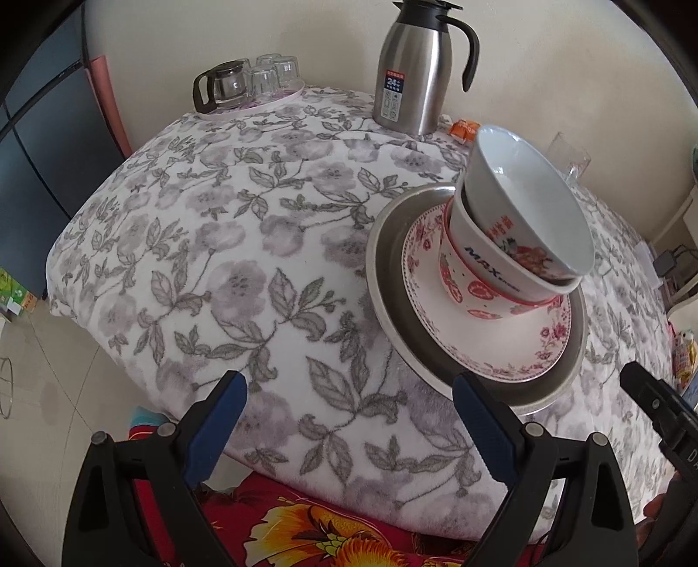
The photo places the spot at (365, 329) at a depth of 24.2 cm.
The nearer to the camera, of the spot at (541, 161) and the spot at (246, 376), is the spot at (541, 161).
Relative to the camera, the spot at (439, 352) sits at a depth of 17.6 cm.
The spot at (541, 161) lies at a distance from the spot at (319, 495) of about 32.0 cm.
